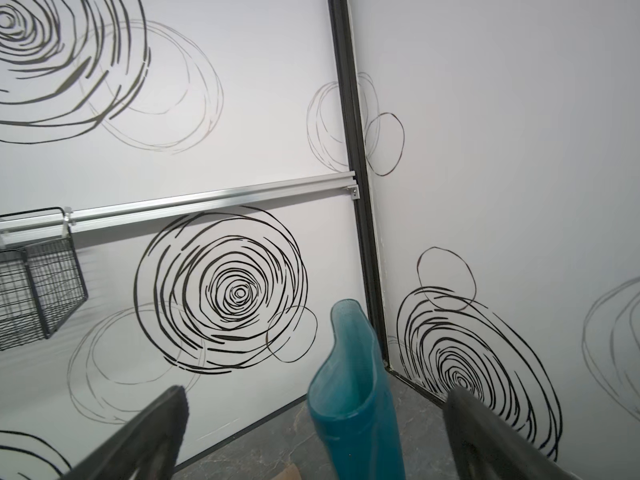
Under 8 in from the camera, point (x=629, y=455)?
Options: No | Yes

No

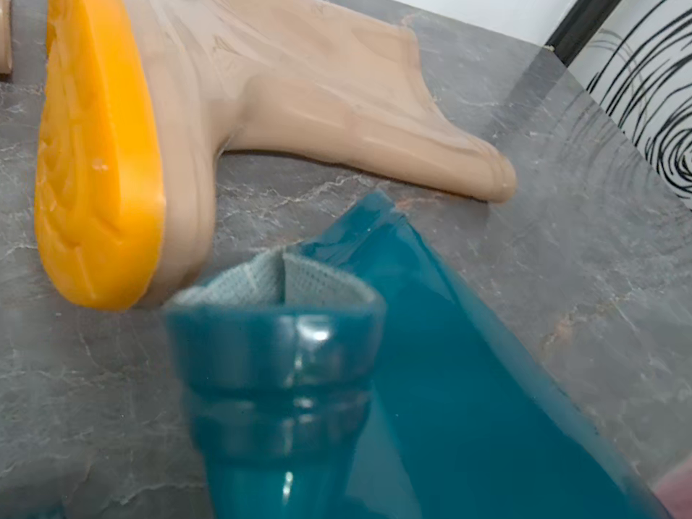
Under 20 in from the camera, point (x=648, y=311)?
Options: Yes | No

Yes

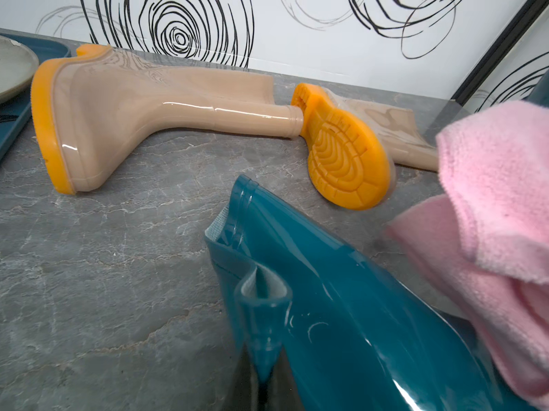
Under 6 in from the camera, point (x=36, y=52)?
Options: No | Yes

No

